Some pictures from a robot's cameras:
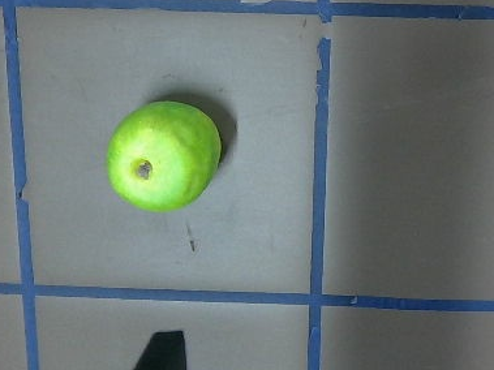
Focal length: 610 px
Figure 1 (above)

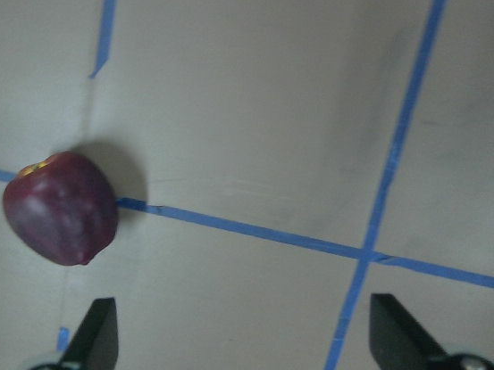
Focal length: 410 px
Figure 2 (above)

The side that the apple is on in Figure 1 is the left.
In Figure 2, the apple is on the left.
